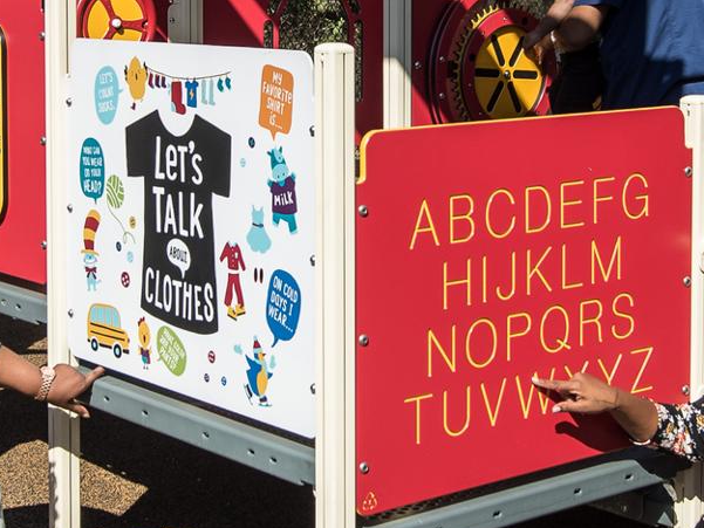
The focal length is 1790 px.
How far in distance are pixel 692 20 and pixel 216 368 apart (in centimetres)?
194

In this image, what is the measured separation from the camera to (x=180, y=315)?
439cm

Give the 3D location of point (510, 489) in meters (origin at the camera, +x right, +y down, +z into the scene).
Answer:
(0.38, 0.54, 4.28)

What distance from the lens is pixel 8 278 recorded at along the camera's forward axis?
5.96 meters

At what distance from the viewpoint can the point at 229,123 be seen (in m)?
4.11

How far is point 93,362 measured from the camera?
4.86 m

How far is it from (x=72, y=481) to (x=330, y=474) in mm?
1307

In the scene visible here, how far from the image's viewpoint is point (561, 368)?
4.30 meters

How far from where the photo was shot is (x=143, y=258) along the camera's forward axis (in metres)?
4.54

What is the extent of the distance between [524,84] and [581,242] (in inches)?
121

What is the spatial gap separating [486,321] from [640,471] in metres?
0.68

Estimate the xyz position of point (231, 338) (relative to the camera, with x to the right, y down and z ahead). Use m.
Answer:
(-0.28, 0.17, 4.19)

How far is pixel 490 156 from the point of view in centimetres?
409

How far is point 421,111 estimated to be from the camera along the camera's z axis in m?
7.06

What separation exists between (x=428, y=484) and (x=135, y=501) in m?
1.87

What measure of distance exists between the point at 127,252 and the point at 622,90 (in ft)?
5.61

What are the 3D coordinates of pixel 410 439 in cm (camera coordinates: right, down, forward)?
(13, 39, 401)

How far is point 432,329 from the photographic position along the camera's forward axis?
402 cm
